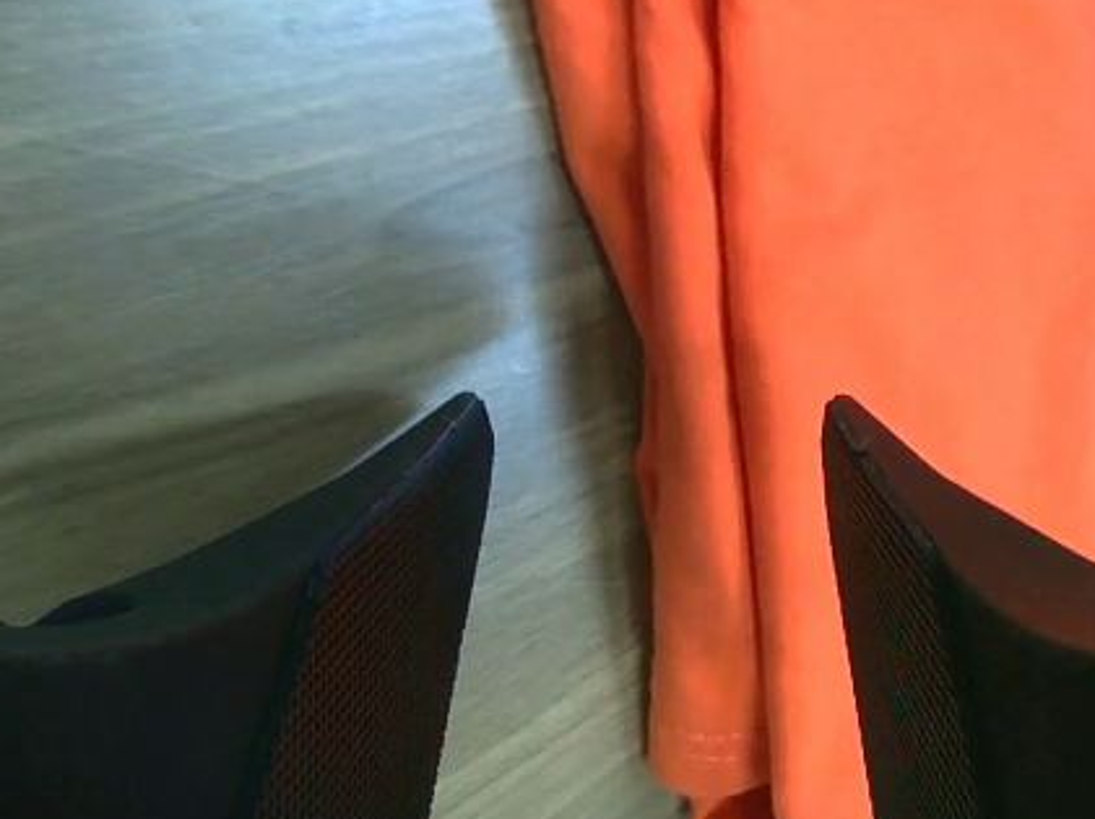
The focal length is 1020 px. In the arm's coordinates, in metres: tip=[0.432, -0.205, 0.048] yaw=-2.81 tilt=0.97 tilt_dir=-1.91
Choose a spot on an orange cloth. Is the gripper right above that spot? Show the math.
Orange cloth: pixel (914, 87)
Where the gripper would land: (538, 378)
Offset right in the picture ~ 0.068 m
Offset up in the picture ~ 0.048 m
Picture right, in the arm's axes = (cos(yaw), sin(yaw)) = (cos(-2.81), sin(-2.81)) = (-0.946, -0.326)
Picture up, in the arm's axes = (-sin(yaw), cos(yaw)) = (0.326, -0.946)
Move = offset right * picture right + offset up * picture up = 0.068 * (-0.946, -0.326) + 0.048 * (0.326, -0.946) = (-0.049, -0.068) m
New position = tip + move = (0.432, -0.205) + (-0.049, -0.068) = (0.383, -0.273) m
Length of the move = sqrt((-0.049)**2 + (-0.068)**2) = 0.084 m
Lined up (within 0.02 m)? 0.084 >= 0.02, so no
